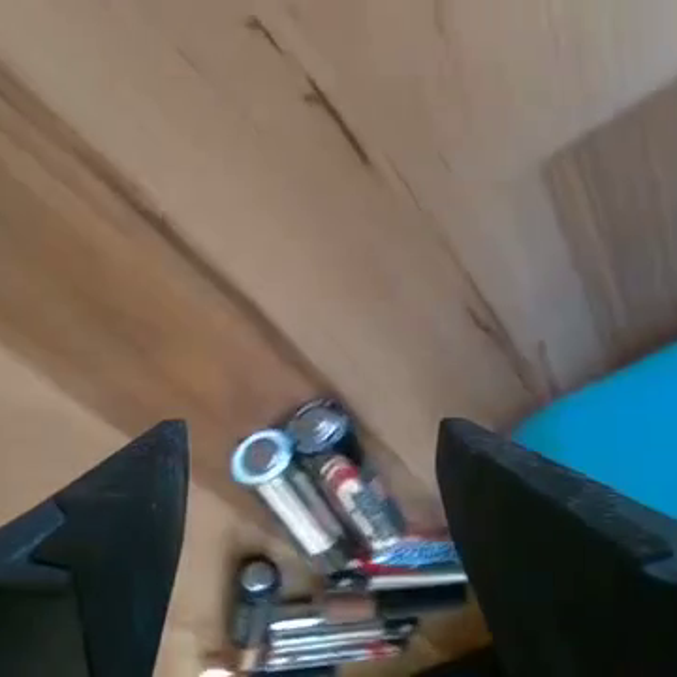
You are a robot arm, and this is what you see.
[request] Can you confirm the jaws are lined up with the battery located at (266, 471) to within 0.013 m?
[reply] Nope.
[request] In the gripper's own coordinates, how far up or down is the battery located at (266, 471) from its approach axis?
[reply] Down 0.025 m.
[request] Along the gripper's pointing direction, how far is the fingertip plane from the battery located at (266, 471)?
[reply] 0.030 m.
